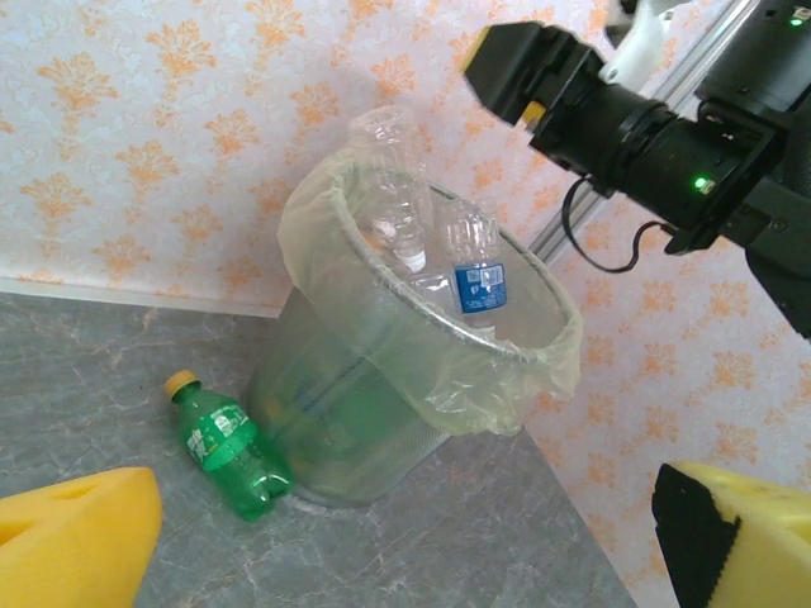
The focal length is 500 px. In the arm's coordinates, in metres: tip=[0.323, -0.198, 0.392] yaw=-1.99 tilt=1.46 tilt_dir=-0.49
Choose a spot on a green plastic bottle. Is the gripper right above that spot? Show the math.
Green plastic bottle: at (223, 442)
Spot straight below the gripper: below the picture
Error right in the picture ~ 0.000 m
Error up in the picture ~ 0.248 m
Picture right, in the arm's axes = (cos(yaw), sin(yaw)) = (cos(-1.99), sin(-1.99)) = (-0.407, -0.913)
Picture up, in the arm's axes = (-sin(yaw), cos(yaw)) = (0.913, -0.407)
Move = error right * picture right + error up * picture up = 0.000 * (-0.407, -0.913) + 0.248 * (0.913, -0.407) = (0.226, -0.101) m
New position = tip + move = (0.323, -0.198) + (0.226, -0.101) = (0.549, -0.299) m
Length of the move = sqrt(0.226**2 + (-0.101)**2) = 0.248 m
Lined up (within 0.02 m)? 0.248 >= 0.02, so no
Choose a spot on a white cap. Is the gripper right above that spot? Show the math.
White cap: at (415, 262)
Spot straight below the gripper: below the picture
Error right in the picture ~ 0.094 m
Error up in the picture ~ 0.396 m
Picture right, in the arm's axes = (cos(yaw), sin(yaw)) = (cos(-1.99), sin(-1.99)) = (-0.407, -0.913)
Picture up, in the arm's axes = (-sin(yaw), cos(yaw)) = (0.913, -0.407)
Move = error right * picture right + error up * picture up = 0.094 * (-0.407, -0.913) + 0.396 * (0.913, -0.407) = (0.323, -0.247) m
New position = tip + move = (0.323, -0.198) + (0.323, -0.247) = (0.646, -0.445) m
Length of the move = sqrt(0.323**2 + (-0.247)**2) = 0.407 m
Lined up (within 0.02 m)? 0.407 >= 0.02, so no
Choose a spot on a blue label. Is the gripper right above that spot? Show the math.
Blue label: at (483, 288)
Spot straight below the gripper: below the picture
Error right in the picture ~ 0.167 m
Error up in the picture ~ 0.387 m
Picture right, in the arm's axes = (cos(yaw), sin(yaw)) = (cos(-1.99), sin(-1.99)) = (-0.407, -0.913)
Picture up, in the arm's axes = (-sin(yaw), cos(yaw)) = (0.913, -0.407)
Move = error right * picture right + error up * picture up = 0.167 * (-0.407, -0.913) + 0.387 * (0.913, -0.407) = (0.285, -0.310) m
New position = tip + move = (0.323, -0.198) + (0.285, -0.310) = (0.608, -0.508) m
Length of the move = sqrt(0.285**2 + (-0.310)**2) = 0.421 m
Lined up (within 0.02 m)? 0.421 >= 0.02, so no
